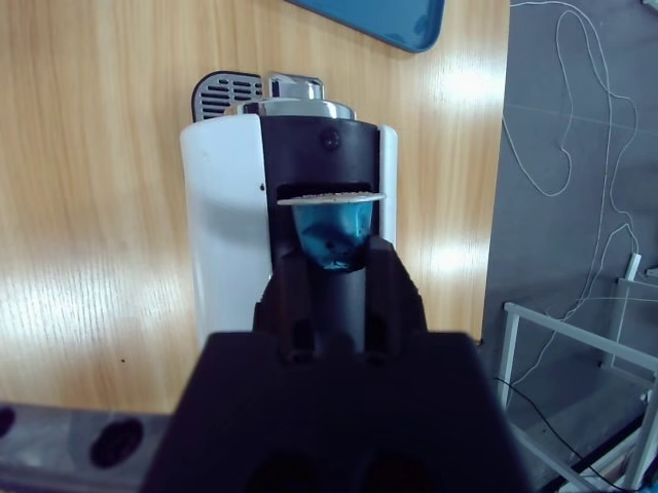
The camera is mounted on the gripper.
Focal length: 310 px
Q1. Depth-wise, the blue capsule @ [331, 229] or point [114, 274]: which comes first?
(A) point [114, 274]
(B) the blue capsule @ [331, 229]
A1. B

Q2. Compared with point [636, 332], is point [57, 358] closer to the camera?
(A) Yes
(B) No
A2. A

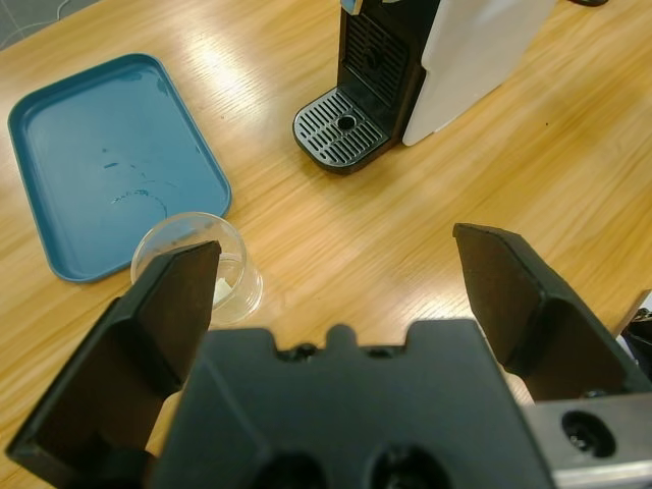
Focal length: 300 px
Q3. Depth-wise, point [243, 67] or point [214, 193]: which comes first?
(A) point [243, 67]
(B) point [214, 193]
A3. B

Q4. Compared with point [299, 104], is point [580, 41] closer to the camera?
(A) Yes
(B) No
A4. B

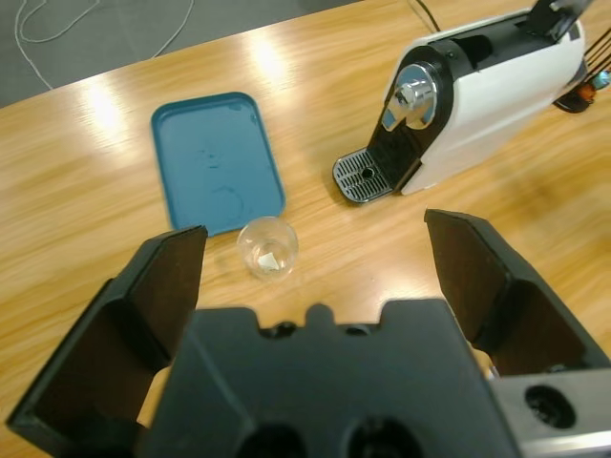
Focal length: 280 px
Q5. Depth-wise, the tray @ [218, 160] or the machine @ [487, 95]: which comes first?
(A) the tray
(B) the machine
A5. B

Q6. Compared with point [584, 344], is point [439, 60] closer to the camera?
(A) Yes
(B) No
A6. B

